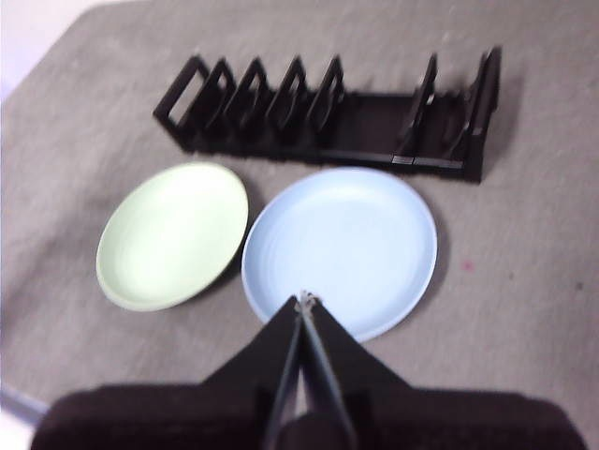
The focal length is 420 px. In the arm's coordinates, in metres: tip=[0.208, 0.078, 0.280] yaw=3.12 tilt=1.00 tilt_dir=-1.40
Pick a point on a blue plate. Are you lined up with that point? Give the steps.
Blue plate: at (346, 236)
Where the gripper would land if lowered vertically: (402, 447)
Error right in the image ~ -0.033 m
Error up in the image ~ 0.200 m
Image right, in the arm's axes = (cos(yaw), sin(yaw)) = (cos(3.12), sin(3.12)) = (-1.000, 0.022)
Image up, in the arm's axes = (-sin(yaw), cos(yaw)) = (-0.022, -1.000)
Move = error right * image right + error up * image up = -0.033 * (-1.000, 0.022) + 0.200 * (-0.022, -1.000) = (0.029, -0.201) m
Target = tip + move = (0.208, 0.078) + (0.029, -0.201) = (0.237, -0.123) m
Distance to move = sqrt(0.029**2 + (-0.201)**2) = 0.203 m
Lined up (within 0.02 m)? 0.203 >= 0.02, so no
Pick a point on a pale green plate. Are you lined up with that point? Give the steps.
Pale green plate: at (173, 234)
Where the gripper would land if lowered vertically: (402, 447)
Error right in the image ~ -0.252 m
Error up in the image ~ 0.243 m
Image right, in the arm's axes = (cos(yaw), sin(yaw)) = (cos(3.12), sin(3.12)) = (-1.000, 0.022)
Image up, in the arm's axes = (-sin(yaw), cos(yaw)) = (-0.022, -1.000)
Move = error right * image right + error up * image up = -0.252 * (-1.000, 0.022) + 0.243 * (-0.022, -1.000) = (0.247, -0.249) m
Target = tip + move = (0.208, 0.078) + (0.247, -0.249) = (0.455, -0.171) m
Distance to move = sqrt(0.247**2 + (-0.249)**2) = 0.351 m
Lined up (within 0.02 m)? 0.351 >= 0.02, so no
